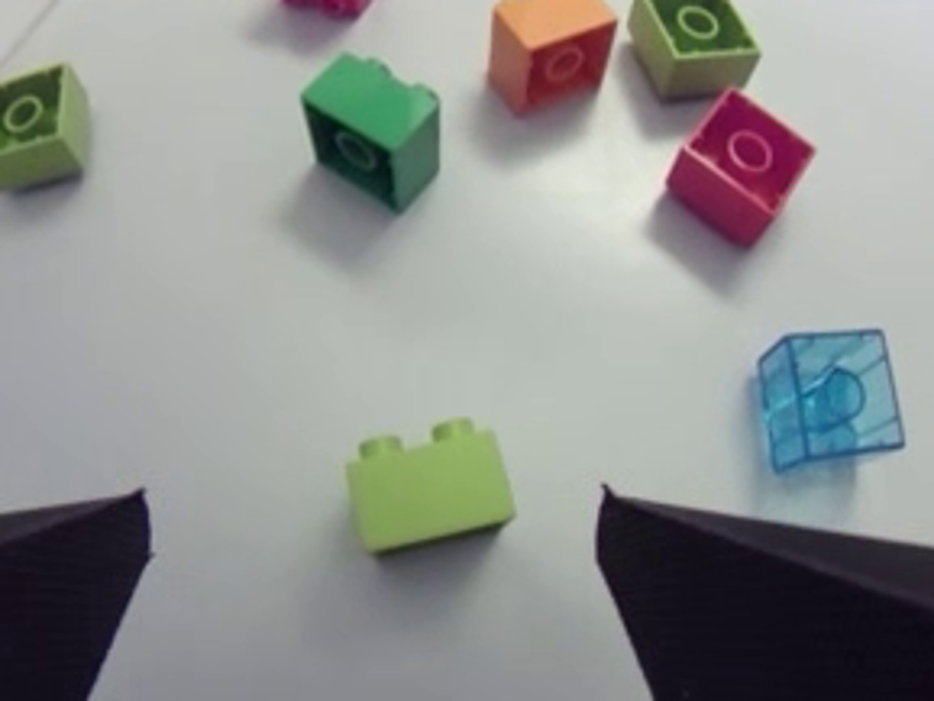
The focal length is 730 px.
Prompt: What length does the lime brick near (431, 486) have, in centimetres? Answer in a sentence.
Response: My estimate is 3.2 cm.

Prompt: Would you mind estimating how wide the lime brick near (431, 486) is, in centimetres? Tell me briefly.
Response: Around 2.0 cm across.

